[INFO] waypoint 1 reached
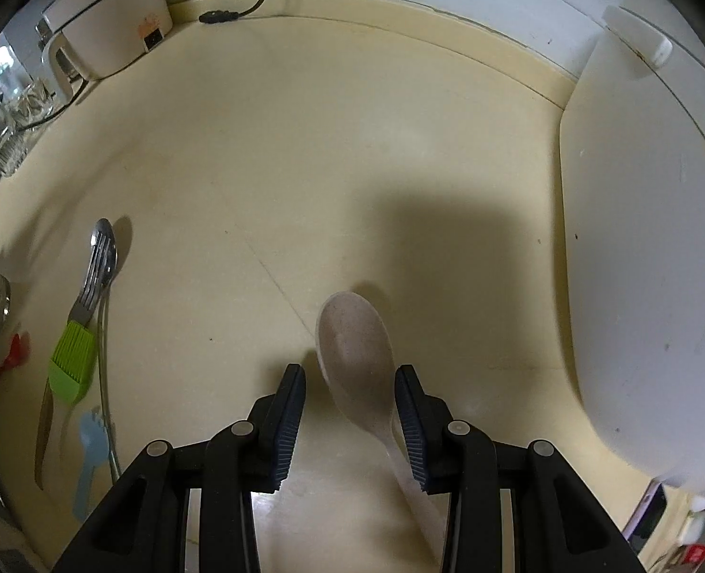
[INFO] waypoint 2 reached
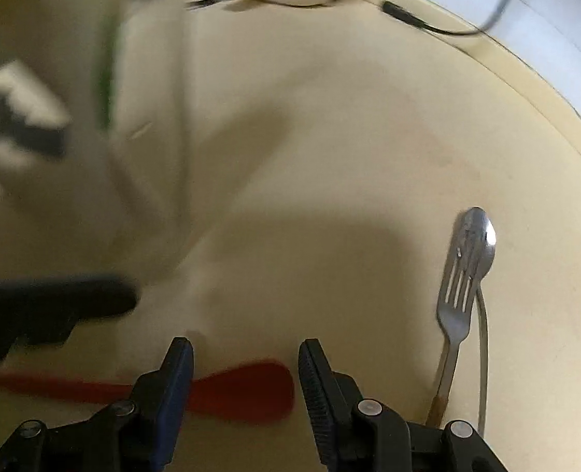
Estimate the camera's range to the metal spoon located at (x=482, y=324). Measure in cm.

12.5 cm

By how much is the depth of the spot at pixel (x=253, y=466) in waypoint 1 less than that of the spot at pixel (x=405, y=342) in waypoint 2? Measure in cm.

5.0 cm

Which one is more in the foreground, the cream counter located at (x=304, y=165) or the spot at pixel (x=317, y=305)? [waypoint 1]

the spot at pixel (x=317, y=305)

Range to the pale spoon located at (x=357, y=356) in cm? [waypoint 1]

12.5 cm

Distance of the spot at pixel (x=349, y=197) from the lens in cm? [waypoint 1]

16.1 cm

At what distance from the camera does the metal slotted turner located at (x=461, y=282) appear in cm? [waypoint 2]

13.3 cm

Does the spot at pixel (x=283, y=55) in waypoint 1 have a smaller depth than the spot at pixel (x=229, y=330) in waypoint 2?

no

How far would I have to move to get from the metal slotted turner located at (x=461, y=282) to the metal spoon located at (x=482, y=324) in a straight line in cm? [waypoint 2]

2.2 cm

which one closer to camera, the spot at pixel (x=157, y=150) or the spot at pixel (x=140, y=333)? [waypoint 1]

the spot at pixel (x=140, y=333)

